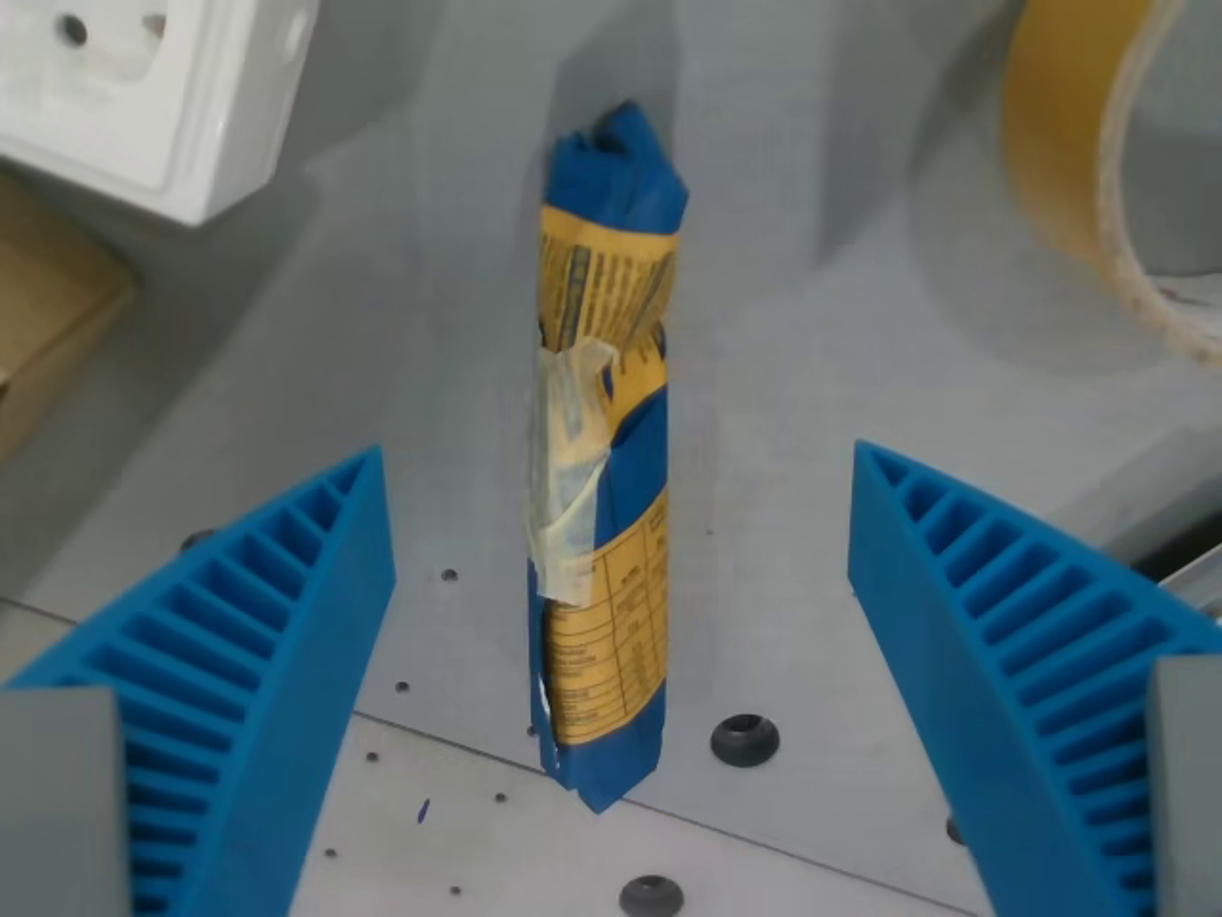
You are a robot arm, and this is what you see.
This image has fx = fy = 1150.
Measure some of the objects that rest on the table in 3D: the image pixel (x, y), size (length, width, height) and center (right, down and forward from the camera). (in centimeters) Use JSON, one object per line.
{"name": "blue yellow folded wrapper", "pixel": [613, 209], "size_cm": [14.8, 3.0, 3.8], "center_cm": [-0.1, 0.4, 24.8]}

